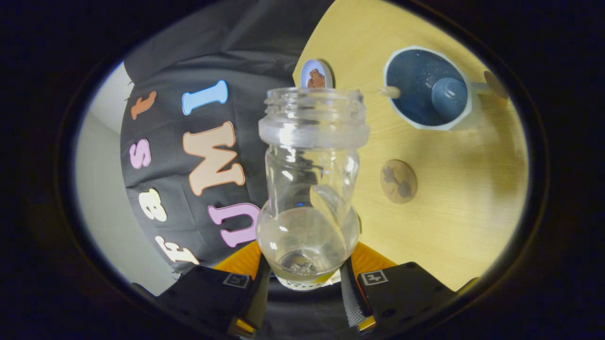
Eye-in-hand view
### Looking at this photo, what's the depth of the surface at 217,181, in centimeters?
69.6 centimeters.

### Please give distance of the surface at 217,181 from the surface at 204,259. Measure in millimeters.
667 millimeters.

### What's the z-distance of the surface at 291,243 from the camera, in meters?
0.077 meters.

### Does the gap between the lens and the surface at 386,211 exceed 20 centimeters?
Yes.

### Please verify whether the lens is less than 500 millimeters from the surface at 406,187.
Yes.

